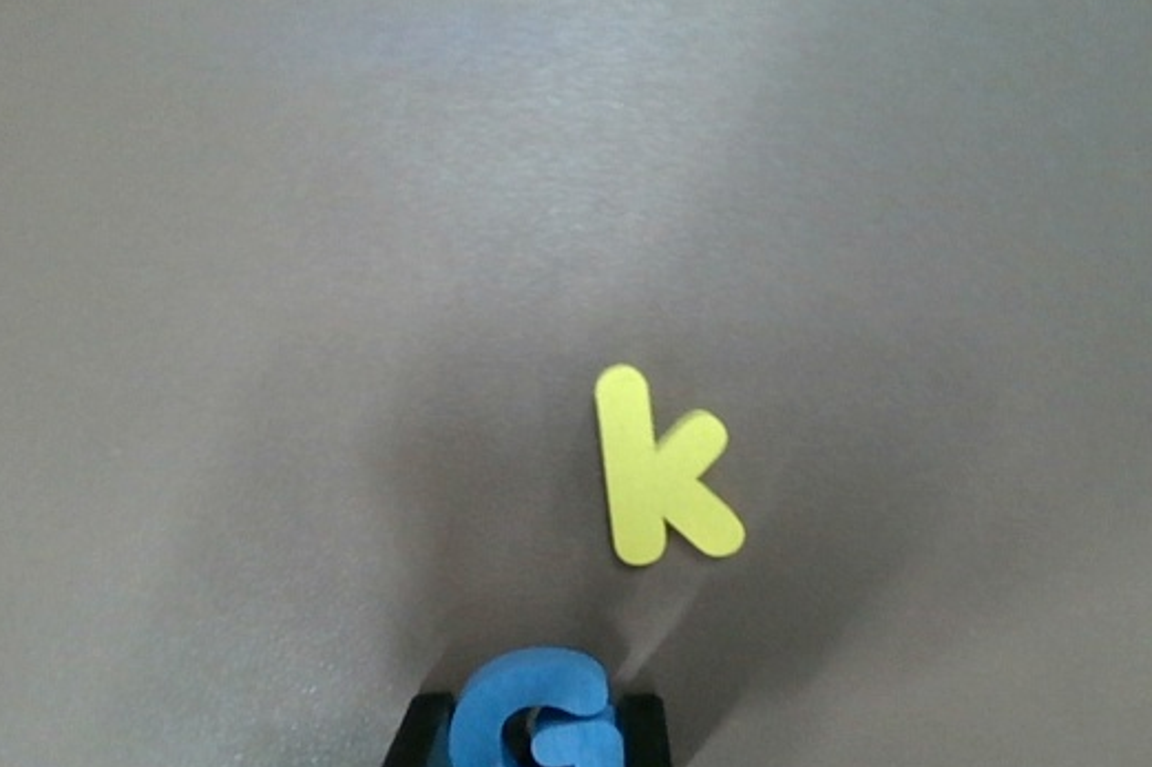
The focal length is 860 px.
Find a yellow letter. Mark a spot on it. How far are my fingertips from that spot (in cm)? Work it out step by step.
Where the fingertips would meet: pixel (536, 739), depth ≈ 16.4 cm
Yellow letter: pixel (655, 478), depth ≈ 14.3 cm
Forward = object depth - fingertip depth = 14.3 - 16.4 = -2.1 cm
Right of the fingertips ≈ 2.1 cm
Down from the fingertips ≈ -5.1 cm
Straight-line distance = √(forward² + right² + down²) = √((-2.1)² + 2.1² + (-5.1)²) = 5.9 cm
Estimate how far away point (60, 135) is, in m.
0.144
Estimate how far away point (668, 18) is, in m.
0.141
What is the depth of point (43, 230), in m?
0.145
